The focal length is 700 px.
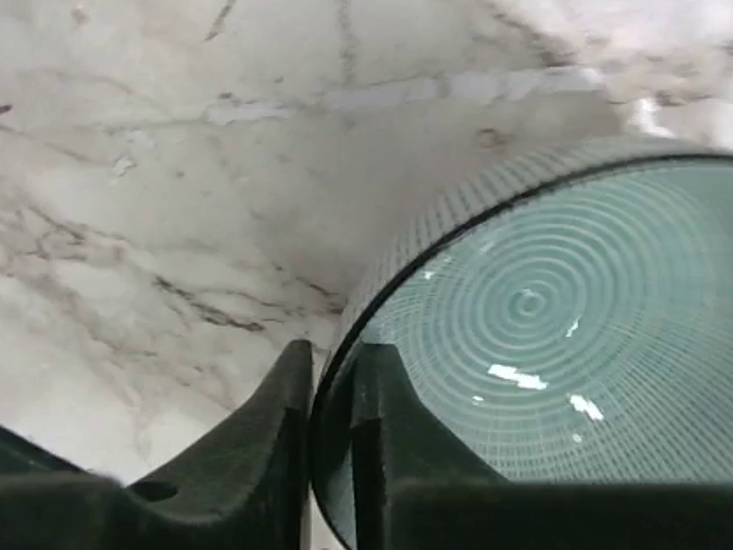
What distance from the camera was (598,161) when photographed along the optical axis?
132 mm

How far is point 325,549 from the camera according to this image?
0.22 m

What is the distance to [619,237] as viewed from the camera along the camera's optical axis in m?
0.15

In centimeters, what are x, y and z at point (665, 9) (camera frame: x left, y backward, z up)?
(-6.6, -15.2, 5.9)

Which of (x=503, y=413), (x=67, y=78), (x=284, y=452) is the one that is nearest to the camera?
(x=284, y=452)

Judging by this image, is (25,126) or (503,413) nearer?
(25,126)

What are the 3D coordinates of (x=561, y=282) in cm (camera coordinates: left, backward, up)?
(-4.6, -16.4, -0.2)

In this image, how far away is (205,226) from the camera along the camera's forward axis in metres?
0.17

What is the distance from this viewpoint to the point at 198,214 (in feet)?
0.55

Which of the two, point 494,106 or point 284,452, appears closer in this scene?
point 284,452

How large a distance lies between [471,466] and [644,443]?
103 mm

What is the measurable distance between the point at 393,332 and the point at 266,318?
0.138 ft

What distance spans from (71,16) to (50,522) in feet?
0.45

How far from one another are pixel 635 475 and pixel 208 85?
13.6cm

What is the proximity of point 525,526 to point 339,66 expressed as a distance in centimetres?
13.4

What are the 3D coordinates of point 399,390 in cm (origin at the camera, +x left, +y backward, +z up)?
(-0.5, -11.3, -1.9)

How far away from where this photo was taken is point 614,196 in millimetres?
146

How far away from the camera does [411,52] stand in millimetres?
153

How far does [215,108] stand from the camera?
0.15 m

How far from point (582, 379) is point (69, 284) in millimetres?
130

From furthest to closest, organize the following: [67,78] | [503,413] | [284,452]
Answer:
[503,413] → [67,78] → [284,452]

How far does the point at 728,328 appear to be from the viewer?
15.7 centimetres

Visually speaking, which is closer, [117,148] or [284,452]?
[284,452]
